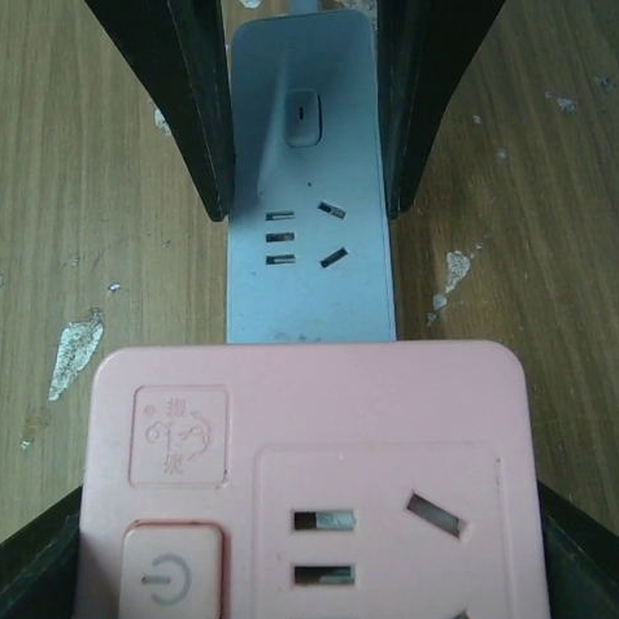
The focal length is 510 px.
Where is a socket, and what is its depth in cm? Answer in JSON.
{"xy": [308, 483], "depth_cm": 7.1}
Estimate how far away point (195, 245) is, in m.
0.169
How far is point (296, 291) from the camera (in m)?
0.133
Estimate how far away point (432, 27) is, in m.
0.093
